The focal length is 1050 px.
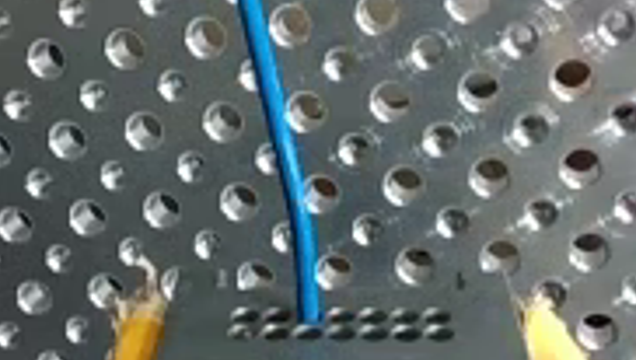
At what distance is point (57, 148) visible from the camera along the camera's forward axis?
25.8cm

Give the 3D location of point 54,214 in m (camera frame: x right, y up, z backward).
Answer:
(-0.066, -0.009, -0.263)

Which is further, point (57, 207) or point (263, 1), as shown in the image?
point (57, 207)

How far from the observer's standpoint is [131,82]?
24.8 cm

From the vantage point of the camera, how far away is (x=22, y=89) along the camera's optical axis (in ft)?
0.833

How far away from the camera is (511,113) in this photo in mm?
233

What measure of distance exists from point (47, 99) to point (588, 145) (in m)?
0.127

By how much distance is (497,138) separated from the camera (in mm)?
236

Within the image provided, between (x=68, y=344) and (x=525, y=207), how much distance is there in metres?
0.124

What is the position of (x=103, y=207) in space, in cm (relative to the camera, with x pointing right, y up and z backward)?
(-5.3, -0.7, -26.0)

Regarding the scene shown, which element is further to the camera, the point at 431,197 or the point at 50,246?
the point at 50,246

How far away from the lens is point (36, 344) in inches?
10.90

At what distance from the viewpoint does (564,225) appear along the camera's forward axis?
0.239 meters

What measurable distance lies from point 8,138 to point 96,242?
0.109 ft

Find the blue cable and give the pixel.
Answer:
[253,15]

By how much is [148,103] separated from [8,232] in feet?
0.177

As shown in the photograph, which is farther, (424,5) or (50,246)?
(50,246)

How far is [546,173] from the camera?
236 mm
